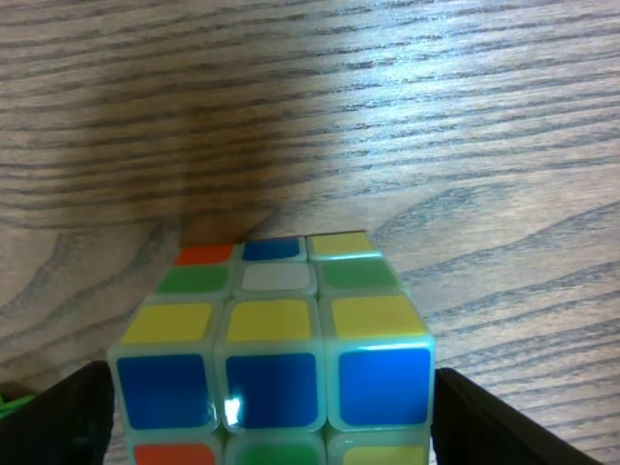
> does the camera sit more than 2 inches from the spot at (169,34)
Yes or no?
yes
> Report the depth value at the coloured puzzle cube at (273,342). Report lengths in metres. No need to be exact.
0.07 metres
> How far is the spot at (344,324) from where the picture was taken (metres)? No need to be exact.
0.07 metres
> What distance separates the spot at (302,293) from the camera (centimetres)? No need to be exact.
9 centimetres
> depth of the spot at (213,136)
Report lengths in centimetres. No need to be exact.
11 centimetres
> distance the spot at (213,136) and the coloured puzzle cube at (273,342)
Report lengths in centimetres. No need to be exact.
7 centimetres
